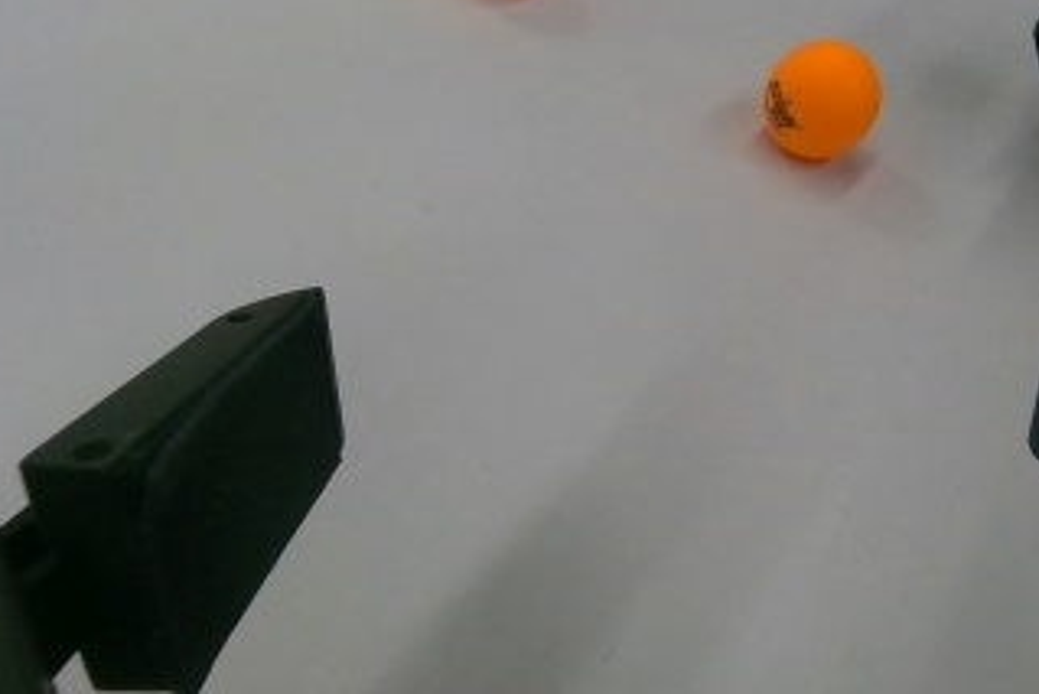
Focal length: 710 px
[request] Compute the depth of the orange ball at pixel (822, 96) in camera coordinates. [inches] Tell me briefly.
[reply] 9.2 inches.
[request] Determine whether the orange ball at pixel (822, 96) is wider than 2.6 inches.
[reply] No
